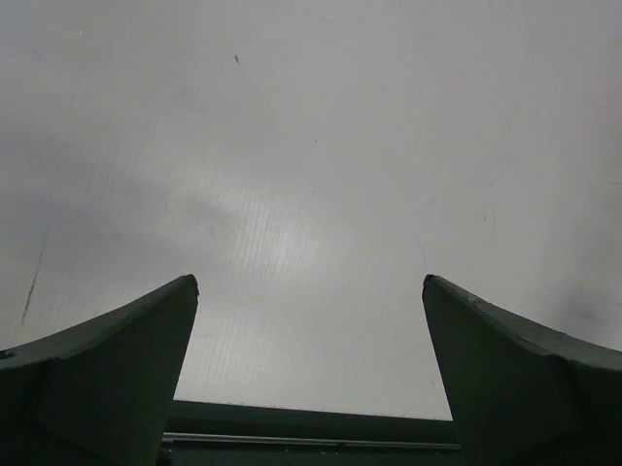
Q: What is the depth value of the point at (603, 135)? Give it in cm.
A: 48.3 cm
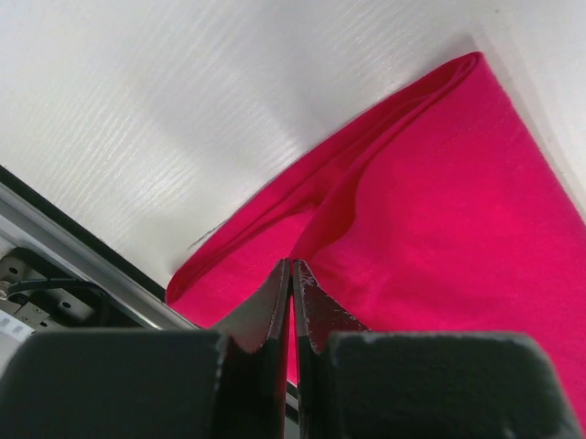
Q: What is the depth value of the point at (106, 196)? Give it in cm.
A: 20.4 cm
